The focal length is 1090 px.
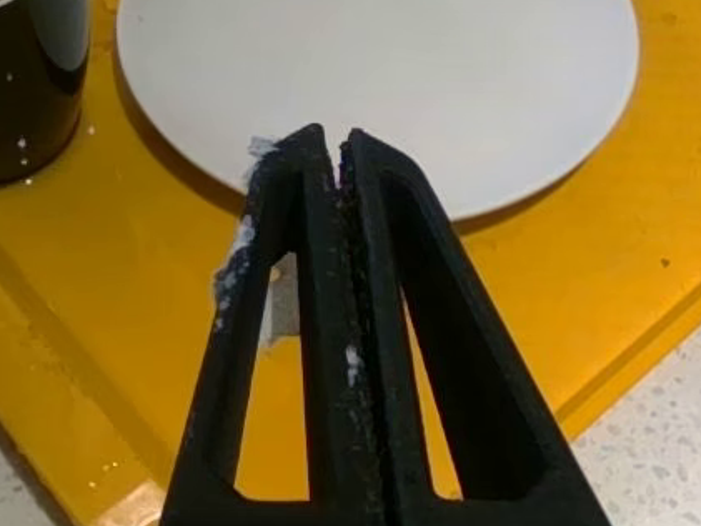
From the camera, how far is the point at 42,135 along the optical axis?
377 mm

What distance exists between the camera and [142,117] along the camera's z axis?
412mm

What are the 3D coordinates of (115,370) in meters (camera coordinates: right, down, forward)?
(-0.078, 0.035, 0.355)

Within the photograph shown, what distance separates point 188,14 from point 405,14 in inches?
3.48

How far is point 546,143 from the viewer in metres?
0.404

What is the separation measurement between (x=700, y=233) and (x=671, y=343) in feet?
0.182

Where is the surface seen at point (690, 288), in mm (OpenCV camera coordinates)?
(116, 8, 389)

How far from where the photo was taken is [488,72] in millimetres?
428

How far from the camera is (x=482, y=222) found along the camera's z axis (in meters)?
0.398

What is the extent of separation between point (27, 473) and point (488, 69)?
23.0 centimetres

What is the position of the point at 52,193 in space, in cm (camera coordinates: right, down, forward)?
(-11.0, -2.6, 39.0)

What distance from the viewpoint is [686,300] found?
1.262 ft

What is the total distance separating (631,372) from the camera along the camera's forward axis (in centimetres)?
36.1

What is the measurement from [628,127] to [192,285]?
0.592 feet

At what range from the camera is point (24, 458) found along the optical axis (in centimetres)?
31.3

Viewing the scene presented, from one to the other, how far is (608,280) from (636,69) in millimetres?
88

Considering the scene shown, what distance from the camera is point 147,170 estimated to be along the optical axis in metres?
0.399
